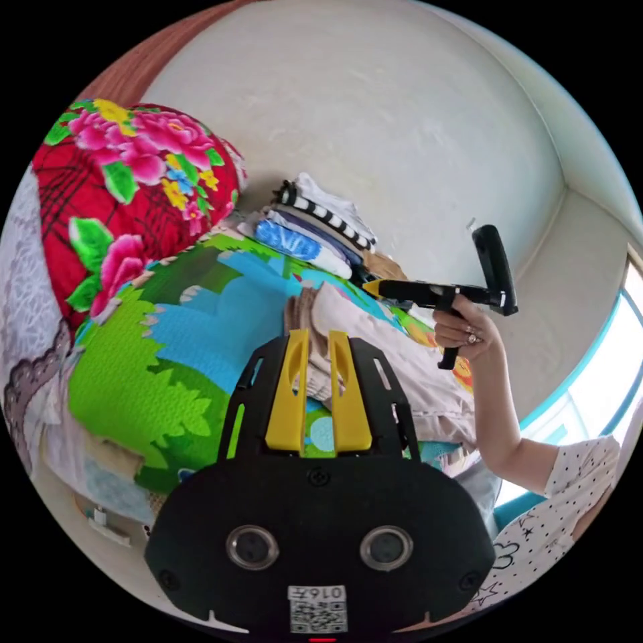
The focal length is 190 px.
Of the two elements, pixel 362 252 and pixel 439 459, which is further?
pixel 362 252

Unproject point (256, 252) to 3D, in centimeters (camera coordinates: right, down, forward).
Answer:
(-19.5, -21.7, 50.4)

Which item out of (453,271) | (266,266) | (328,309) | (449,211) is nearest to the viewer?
(328,309)

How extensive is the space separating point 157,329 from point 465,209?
1526 mm

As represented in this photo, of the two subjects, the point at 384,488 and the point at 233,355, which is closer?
the point at 384,488

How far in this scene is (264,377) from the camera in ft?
0.28

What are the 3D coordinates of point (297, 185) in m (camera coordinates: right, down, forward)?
(-0.092, -0.490, 0.539)

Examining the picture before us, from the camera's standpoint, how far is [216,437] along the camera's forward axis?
5.77 inches

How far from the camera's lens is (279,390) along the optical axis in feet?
0.26

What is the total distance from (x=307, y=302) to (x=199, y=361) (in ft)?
0.67

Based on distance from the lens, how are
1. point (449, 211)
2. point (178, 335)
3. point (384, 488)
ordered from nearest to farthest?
1. point (384, 488)
2. point (178, 335)
3. point (449, 211)

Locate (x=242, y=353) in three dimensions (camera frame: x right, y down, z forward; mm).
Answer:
(-107, 34, 235)

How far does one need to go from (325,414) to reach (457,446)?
0.33 metres

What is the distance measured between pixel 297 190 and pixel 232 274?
38.8 centimetres

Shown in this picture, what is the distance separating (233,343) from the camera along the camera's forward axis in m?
0.24

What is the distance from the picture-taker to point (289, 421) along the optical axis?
0.220ft

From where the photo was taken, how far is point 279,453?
0.06 meters

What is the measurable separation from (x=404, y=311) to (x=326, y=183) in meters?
0.74

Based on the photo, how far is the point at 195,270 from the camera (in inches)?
11.48

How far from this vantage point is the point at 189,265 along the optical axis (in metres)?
0.29

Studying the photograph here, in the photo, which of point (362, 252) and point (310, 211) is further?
point (362, 252)

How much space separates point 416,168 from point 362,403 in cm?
119.4

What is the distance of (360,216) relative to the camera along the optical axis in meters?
0.89
